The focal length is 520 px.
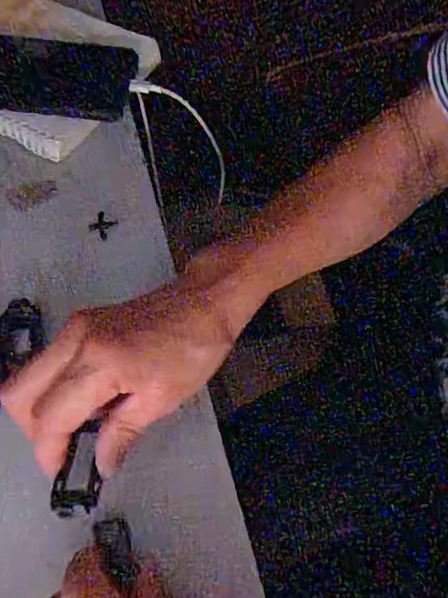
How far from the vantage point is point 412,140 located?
1.145ft

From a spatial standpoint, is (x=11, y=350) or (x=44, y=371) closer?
(x=44, y=371)

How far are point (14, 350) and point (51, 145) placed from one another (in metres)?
0.166

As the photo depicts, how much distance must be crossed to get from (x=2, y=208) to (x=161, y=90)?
0.154m

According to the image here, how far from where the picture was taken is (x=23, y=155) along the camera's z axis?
0.396m

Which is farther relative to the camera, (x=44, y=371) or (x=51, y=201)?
(x=51, y=201)

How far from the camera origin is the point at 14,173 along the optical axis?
1.277 ft

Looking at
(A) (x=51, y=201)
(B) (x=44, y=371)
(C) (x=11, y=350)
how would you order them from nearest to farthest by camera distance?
1. (B) (x=44, y=371)
2. (C) (x=11, y=350)
3. (A) (x=51, y=201)

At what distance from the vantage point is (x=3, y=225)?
1.229 feet

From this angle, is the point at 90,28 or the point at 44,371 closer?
the point at 44,371

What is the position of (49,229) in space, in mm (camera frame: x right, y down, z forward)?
(-126, -50, 372)

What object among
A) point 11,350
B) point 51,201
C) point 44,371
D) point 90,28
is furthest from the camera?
point 90,28

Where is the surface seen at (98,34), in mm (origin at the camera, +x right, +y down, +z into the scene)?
(-110, -231, 454)

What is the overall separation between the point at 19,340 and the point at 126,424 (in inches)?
4.15

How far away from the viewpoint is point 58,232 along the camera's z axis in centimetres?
37.1

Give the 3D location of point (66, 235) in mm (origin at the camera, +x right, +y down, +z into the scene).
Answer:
(-113, -45, 371)

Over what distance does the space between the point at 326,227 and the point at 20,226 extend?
0.219 m

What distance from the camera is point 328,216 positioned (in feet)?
1.206

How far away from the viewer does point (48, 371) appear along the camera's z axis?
0.812 feet

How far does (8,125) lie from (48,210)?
87 millimetres

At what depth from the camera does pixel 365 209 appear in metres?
0.368

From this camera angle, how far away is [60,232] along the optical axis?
0.371 meters
